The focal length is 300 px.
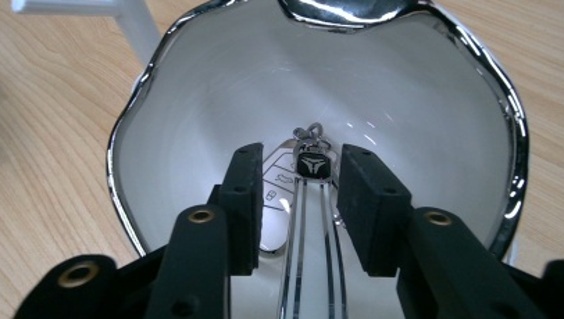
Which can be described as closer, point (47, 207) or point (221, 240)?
point (221, 240)

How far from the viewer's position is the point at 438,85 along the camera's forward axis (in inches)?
3.82

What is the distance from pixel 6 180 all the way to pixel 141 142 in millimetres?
167

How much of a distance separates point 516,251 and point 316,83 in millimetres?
137

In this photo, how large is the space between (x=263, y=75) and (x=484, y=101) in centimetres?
8.5

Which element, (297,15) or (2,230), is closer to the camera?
(297,15)

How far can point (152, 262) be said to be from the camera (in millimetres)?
67

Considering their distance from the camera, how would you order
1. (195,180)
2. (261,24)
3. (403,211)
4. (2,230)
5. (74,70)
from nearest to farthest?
(403,211)
(261,24)
(195,180)
(2,230)
(74,70)

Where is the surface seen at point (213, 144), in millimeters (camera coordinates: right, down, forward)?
(-35, -7, 152)

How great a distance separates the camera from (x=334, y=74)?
126 mm

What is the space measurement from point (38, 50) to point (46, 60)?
19 mm

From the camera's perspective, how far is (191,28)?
0.111 meters

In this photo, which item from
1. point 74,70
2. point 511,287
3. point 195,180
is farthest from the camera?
point 74,70

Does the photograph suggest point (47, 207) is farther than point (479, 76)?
Yes

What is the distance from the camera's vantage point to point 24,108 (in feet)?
0.776

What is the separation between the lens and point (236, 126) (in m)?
0.151

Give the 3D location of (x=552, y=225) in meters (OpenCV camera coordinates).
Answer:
(0.146, 0.036, 0.164)

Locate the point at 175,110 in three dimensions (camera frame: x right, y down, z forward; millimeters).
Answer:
(-46, -21, 129)

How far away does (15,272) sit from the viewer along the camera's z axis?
17.4 centimetres

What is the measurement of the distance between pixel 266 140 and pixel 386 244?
9.2cm

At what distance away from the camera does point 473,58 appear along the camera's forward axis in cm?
8.6

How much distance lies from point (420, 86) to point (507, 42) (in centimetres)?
18.8

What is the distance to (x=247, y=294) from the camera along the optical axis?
146 millimetres
